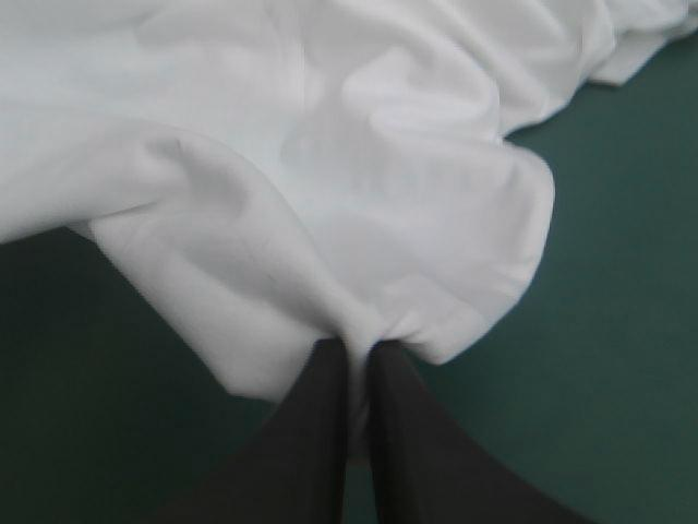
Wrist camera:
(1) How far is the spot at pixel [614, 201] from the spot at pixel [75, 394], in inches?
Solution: Just about 11.6 in.
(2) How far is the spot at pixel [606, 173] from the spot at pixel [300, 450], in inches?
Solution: Just about 10.0 in.
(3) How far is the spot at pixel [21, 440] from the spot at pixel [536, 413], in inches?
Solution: Just about 10.4 in.
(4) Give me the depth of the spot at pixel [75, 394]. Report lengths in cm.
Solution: It's about 28.3 cm away.
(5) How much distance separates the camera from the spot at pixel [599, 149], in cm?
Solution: Somewhere near 28.0 cm.
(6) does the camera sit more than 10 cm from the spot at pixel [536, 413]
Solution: Yes.
